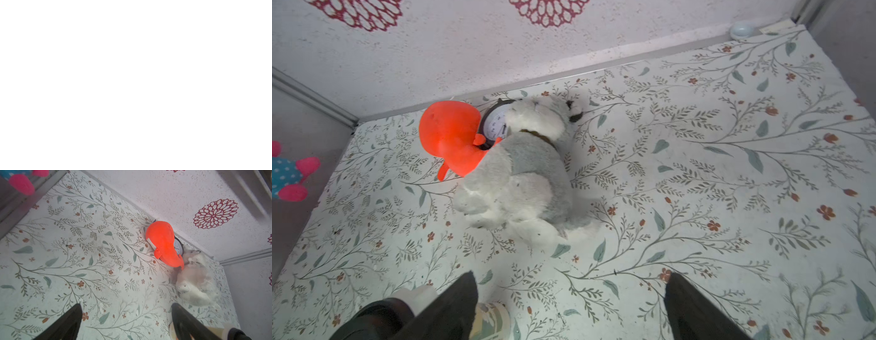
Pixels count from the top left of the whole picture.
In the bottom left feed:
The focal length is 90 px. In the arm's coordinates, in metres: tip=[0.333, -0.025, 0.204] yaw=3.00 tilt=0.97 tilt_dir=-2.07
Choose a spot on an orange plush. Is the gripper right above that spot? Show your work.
Orange plush: at (162, 240)
Spot straight below the gripper: (96, 302)
Error right in the image ≈ 0.201 m
Error up in the image ≈ 0.197 m
Image right, in the arm's axes = (cos(yaw), sin(yaw)) = (cos(3.00), sin(3.00)) = (-0.990, 0.141)
Image up, in the arm's axes = (-sin(yaw), cos(yaw)) = (-0.141, -0.990)
Move = error right × image right + error up × image up = 0.201 × (-0.990, 0.141) + 0.197 × (-0.141, -0.990) = (-0.227, -0.167) m
New position = tip + move = (0.333, -0.025) + (-0.227, -0.167) = (0.106, -0.192) m
Length of the move = √((-0.227)² + (-0.167)²) = 0.282 m
Lined up (within 0.02 m)? 0.282 ≥ 0.02, so no
